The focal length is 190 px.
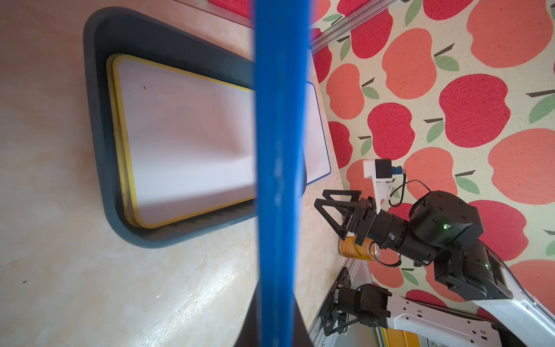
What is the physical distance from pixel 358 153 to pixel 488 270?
51.9 centimetres

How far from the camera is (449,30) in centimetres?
52.9

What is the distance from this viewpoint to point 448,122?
1.888 ft

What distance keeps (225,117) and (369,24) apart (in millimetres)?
608

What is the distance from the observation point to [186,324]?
276 mm

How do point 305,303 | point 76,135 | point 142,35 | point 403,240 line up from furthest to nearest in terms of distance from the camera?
point 305,303 → point 403,240 → point 142,35 → point 76,135

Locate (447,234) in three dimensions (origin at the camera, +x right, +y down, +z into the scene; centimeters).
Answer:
(24.1, 8.4, 27.0)

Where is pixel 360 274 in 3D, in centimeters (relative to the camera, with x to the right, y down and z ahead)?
(33.9, 38.4, 76.5)

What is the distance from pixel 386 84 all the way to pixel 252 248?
2.109 feet

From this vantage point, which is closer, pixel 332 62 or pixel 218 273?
pixel 218 273

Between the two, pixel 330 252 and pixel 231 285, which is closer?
pixel 231 285

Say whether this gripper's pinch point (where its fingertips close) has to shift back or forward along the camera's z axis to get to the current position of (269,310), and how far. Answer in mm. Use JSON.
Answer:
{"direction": "back", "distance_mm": 39}

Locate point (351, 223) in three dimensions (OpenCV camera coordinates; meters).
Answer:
(0.127, 0.083, 0.322)

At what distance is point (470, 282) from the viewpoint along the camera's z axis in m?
0.274

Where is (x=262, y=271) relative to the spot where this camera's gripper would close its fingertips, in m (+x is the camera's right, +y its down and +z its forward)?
(-0.003, -0.024, -0.041)

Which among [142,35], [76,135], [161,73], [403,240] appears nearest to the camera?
[76,135]

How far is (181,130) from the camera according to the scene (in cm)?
28.3

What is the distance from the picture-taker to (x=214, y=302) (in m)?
0.310

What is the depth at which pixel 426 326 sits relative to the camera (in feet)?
1.465

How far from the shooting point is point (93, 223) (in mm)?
217

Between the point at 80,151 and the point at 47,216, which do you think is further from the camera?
the point at 80,151

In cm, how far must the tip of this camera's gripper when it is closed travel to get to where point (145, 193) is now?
21.5

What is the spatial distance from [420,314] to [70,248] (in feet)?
2.188

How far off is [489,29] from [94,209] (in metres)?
0.874

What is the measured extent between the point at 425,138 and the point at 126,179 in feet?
2.523

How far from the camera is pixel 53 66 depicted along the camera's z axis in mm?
210

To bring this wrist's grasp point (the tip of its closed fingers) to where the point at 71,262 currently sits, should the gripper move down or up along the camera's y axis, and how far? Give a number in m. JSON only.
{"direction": "down", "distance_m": 0.039}
